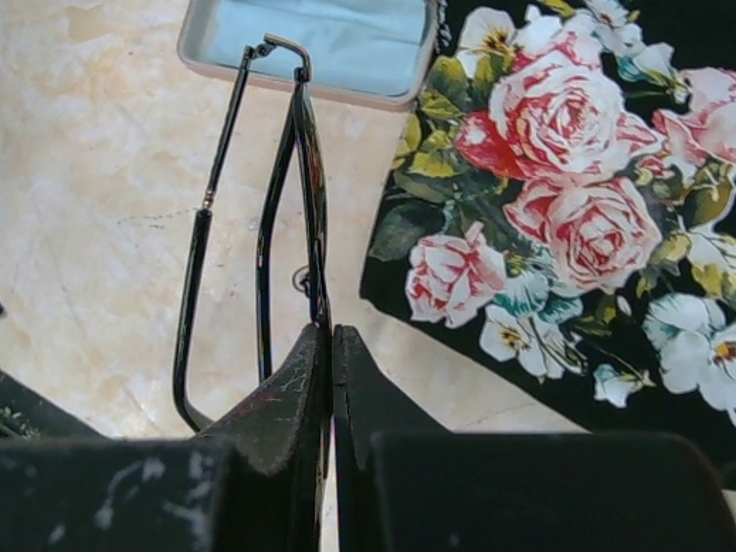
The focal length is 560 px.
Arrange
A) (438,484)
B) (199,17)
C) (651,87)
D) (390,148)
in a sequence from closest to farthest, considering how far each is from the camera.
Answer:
(438,484) → (651,87) → (390,148) → (199,17)

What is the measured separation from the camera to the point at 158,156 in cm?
36.2

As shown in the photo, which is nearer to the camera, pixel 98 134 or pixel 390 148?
pixel 390 148

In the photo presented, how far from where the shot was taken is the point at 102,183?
0.368 metres

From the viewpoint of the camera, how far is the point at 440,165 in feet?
0.986

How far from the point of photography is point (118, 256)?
36.1cm

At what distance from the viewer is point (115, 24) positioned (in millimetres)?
377

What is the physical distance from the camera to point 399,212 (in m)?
0.313

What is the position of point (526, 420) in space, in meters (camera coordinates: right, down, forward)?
(0.087, 0.079, 0.308)

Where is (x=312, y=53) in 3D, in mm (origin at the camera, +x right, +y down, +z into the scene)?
(-35, -141, 346)

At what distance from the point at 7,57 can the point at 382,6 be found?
0.926 feet

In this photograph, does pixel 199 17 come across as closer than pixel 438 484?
No

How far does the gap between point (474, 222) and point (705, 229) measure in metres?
0.113

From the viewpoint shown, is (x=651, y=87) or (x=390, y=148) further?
(x=390, y=148)

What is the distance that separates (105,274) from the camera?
0.362 metres

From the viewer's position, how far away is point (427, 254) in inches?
11.98

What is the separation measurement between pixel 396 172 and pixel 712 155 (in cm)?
15.8

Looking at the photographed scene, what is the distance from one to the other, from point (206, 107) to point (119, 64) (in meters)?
0.076

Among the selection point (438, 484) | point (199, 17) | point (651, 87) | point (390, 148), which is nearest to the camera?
point (438, 484)

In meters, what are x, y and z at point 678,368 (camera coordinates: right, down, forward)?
(0.153, 0.045, 0.278)

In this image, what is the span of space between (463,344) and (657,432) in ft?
0.330

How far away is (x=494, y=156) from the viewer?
294 mm

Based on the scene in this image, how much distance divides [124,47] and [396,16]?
19.3 cm
